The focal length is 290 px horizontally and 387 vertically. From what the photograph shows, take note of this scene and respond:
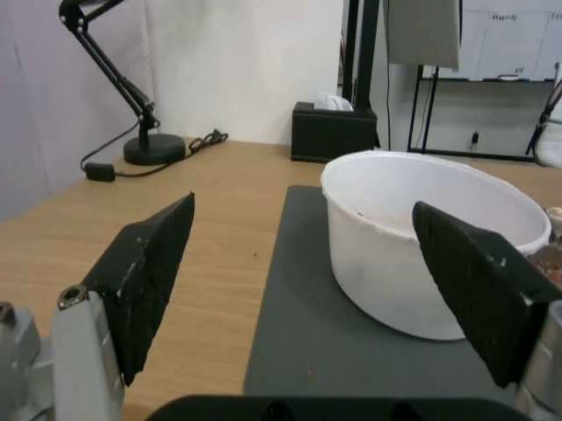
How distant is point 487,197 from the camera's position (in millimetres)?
351

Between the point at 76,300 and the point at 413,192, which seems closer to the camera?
the point at 76,300

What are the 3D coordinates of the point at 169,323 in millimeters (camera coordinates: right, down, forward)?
(-115, 87, 292)

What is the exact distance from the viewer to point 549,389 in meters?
0.068

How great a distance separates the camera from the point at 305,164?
27.50 inches

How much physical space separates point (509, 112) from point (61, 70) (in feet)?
11.140

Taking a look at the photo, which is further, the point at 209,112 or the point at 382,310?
the point at 209,112

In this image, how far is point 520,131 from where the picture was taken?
8.901ft

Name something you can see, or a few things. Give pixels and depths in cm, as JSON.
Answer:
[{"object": "bowl", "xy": [380, 266], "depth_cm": 27.0}]

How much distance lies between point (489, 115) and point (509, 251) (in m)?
3.332

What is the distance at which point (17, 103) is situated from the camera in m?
0.812

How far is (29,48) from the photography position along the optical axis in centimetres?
80.4

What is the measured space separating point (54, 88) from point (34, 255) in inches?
25.75

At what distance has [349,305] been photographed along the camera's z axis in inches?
12.63

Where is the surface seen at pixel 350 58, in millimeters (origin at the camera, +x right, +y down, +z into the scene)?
(330, -545, 1336)

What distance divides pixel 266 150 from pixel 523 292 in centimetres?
72.3

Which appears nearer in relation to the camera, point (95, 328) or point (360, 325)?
point (95, 328)

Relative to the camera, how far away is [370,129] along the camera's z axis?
666 millimetres
